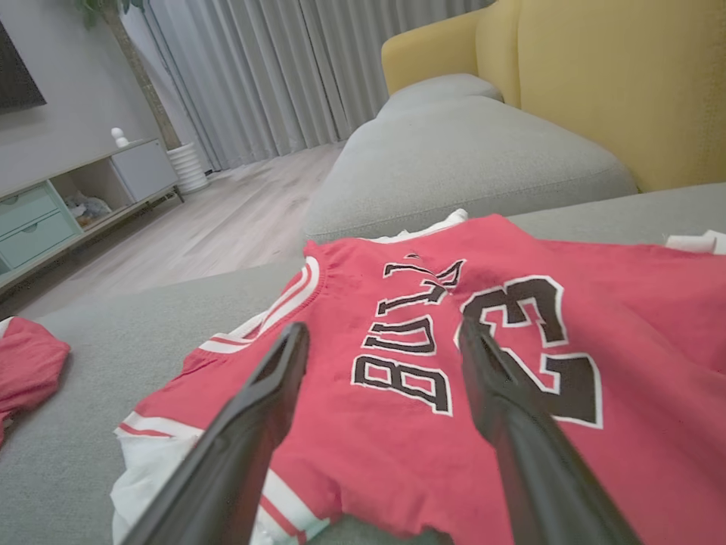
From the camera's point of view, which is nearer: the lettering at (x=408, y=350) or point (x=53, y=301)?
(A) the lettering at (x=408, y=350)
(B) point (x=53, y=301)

A

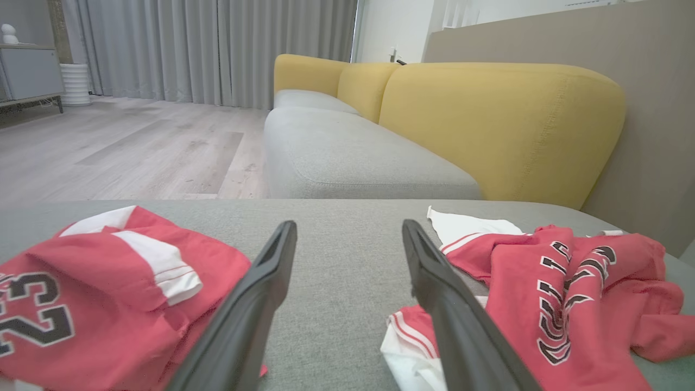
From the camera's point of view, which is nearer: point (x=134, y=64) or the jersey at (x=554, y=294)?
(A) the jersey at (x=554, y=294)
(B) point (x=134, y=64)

A

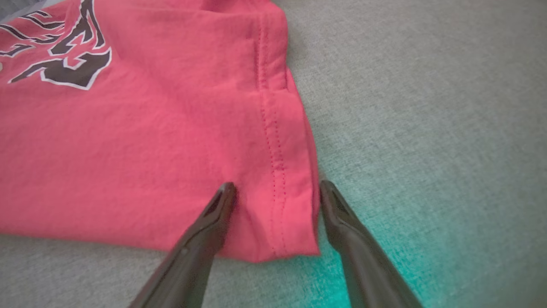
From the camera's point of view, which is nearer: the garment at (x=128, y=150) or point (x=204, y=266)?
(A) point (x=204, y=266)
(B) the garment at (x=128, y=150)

A

